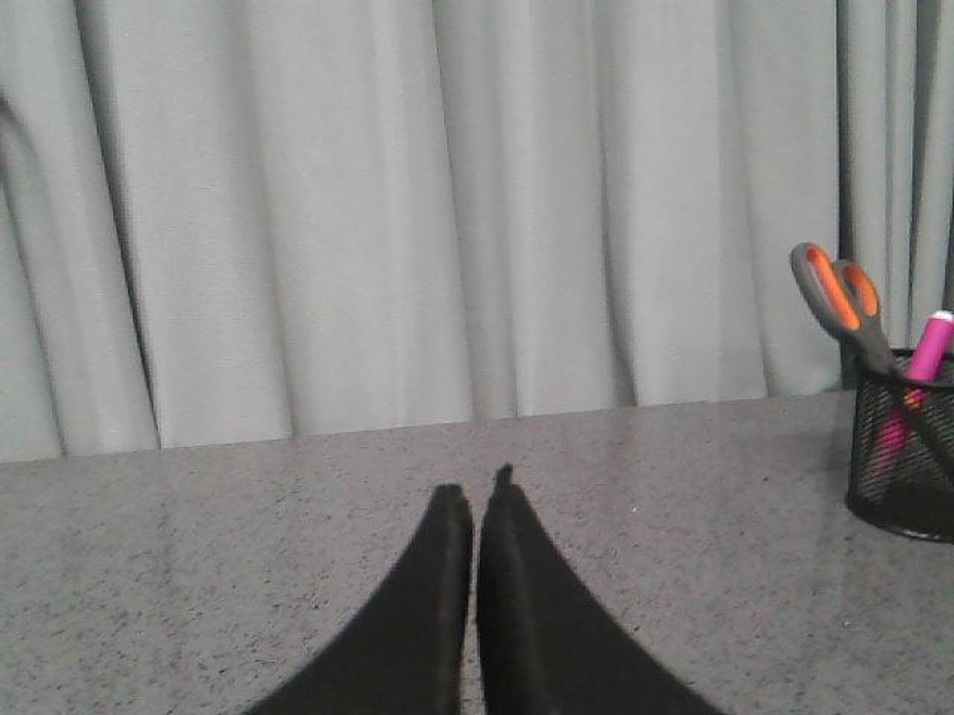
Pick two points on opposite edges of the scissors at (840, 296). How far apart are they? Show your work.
Physical size: about 9.0 cm
Endpoints: (815, 245), (879, 373)
Size in pixels = sqrt((879 - 815)^2 + (373 - 245)^2) = 143 px
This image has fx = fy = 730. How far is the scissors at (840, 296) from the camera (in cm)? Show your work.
Distance from the camera = focal length * physical size / size in pixels = 730 * 9.0 / 143 = 45.9 cm
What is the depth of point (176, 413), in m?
0.602
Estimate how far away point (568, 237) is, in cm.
64.2
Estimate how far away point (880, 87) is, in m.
0.679
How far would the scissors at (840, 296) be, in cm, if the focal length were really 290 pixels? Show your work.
Distance from the camera = focal length * physical size / size in pixels = 290 * 9.0 / 143 = 18.3 cm
